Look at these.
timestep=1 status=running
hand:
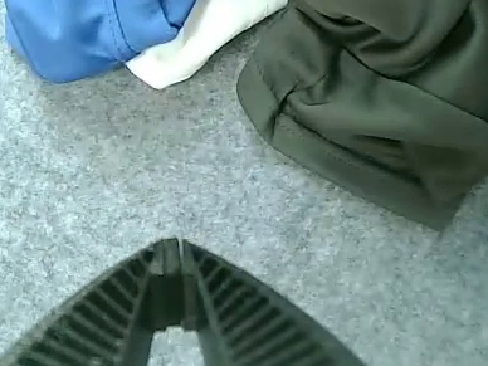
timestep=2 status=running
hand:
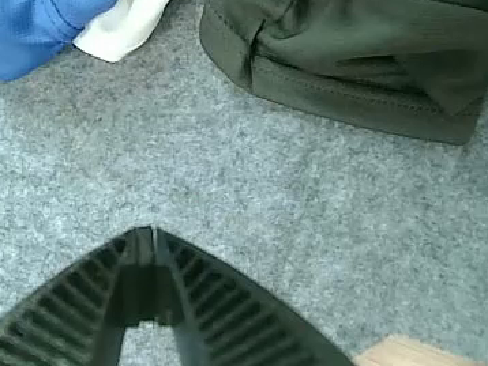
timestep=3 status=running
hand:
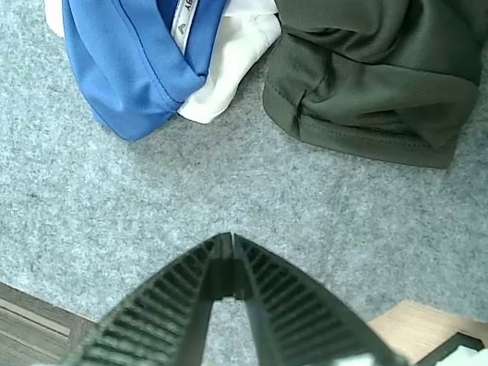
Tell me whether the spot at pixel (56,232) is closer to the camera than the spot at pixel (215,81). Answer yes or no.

no

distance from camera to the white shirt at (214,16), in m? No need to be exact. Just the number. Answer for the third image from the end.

0.24

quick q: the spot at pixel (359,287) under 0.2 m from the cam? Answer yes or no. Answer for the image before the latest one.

no

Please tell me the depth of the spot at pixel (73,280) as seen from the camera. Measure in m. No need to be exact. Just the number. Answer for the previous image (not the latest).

0.11

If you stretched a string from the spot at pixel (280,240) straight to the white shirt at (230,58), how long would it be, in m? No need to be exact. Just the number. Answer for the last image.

0.11

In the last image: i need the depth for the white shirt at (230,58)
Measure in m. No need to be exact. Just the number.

0.23

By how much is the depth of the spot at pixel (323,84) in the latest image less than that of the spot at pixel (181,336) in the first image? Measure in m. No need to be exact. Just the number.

0.04

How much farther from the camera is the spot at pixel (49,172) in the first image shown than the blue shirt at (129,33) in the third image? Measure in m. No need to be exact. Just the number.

0.05

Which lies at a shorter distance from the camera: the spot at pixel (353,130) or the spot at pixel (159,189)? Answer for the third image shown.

spot at pixel (353,130)

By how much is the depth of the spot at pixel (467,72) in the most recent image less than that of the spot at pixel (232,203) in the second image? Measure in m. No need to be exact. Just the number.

0.07

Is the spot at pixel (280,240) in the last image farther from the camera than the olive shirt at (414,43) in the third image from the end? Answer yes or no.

yes

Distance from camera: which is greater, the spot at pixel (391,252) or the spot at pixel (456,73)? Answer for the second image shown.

spot at pixel (391,252)

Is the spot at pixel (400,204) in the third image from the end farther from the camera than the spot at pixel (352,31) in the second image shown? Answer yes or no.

yes

